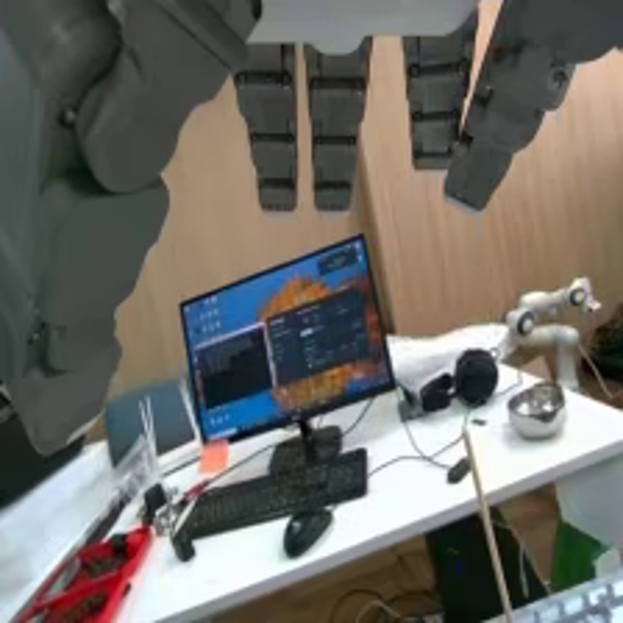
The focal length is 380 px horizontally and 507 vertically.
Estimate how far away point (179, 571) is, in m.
0.752
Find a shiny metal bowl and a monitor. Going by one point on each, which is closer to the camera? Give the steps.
Shiny metal bowl: at (540, 413), depth ≈ 74.3 cm
Monitor: at (304, 337), depth ≈ 103.0 cm
Compare the depths: 74.3 < 103.0
Closer: shiny metal bowl
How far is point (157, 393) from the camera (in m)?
2.561
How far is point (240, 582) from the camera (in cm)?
66.4
